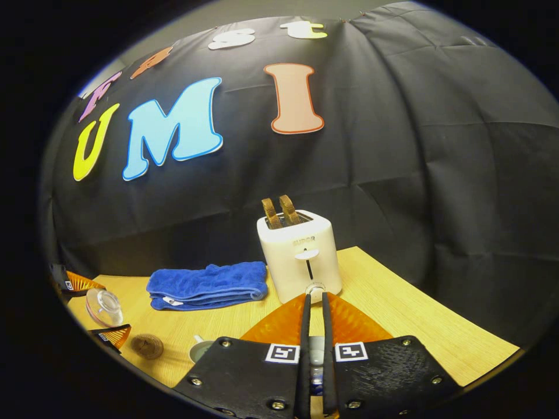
the surface at [356, 187] camera range:
21.2 inches.
point-to-point distance the surface at [469, 251]–the surface at [300, 79]:
30.0 inches.
line length the surface at [351, 146] to the surface at [393, 210]:
10.4 inches.
3D distance between the surface at [356, 187] and the surface at [296, 84]:
17.4 inches.
camera-nearest of the surface at [469, 251] and the surface at [300, 79]:
The surface at [469, 251].
viewer distance to the surface at [351, 146]:
20.7 inches.
the surface at [286, 83] depth from viewpoint:
18.7 inches.
the surface at [393, 210] depth (from camera):
18.9 inches.
